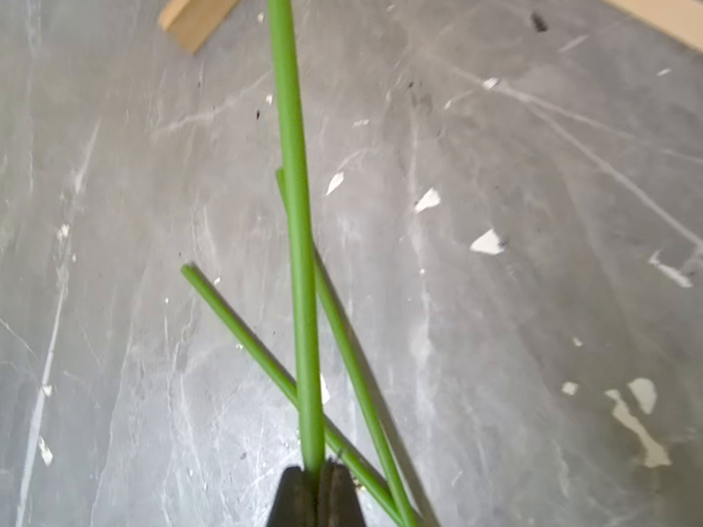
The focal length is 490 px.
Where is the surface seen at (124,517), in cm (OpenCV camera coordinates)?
(-10.4, 10.7, 22.4)

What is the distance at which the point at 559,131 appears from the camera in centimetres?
19.7

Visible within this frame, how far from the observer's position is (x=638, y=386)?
0.174 metres

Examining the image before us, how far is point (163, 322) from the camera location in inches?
9.37

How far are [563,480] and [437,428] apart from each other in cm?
4.2

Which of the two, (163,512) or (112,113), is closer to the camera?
(163,512)

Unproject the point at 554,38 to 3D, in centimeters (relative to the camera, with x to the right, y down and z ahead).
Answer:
(8.3, -8.8, 20.5)

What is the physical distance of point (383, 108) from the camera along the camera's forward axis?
223 millimetres

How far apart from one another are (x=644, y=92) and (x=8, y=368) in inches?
13.16

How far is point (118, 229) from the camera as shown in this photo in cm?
25.9

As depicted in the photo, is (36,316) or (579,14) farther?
(36,316)

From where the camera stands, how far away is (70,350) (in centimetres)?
25.3

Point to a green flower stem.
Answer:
(285, 76)

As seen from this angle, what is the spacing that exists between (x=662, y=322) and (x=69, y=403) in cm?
26.3

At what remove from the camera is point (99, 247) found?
26.2 centimetres

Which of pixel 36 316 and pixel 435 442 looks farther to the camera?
pixel 36 316

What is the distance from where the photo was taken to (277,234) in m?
0.227

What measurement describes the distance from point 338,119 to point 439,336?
4.08 inches
